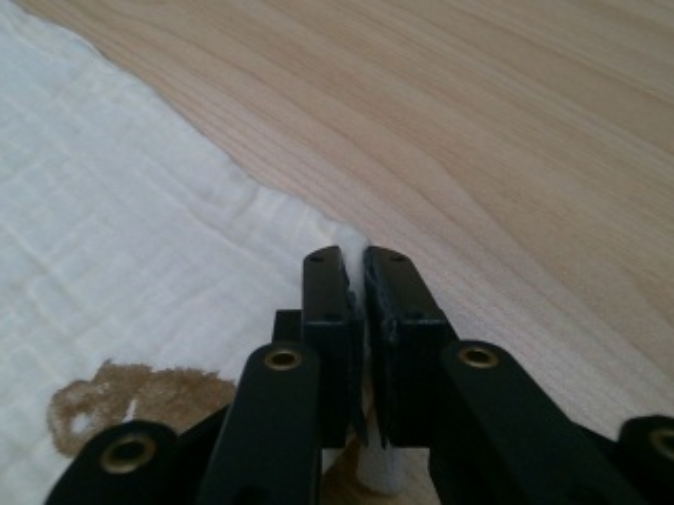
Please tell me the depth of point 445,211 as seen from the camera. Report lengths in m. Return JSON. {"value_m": 0.133}
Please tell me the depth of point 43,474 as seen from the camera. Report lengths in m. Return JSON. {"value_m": 0.100}
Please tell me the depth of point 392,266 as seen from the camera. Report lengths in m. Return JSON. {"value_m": 0.092}
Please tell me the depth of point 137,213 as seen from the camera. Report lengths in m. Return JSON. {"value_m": 0.132}
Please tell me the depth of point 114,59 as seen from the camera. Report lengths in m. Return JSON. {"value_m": 0.162}
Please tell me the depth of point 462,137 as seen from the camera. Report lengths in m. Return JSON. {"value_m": 0.145}
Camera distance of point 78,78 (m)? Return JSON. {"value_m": 0.158}
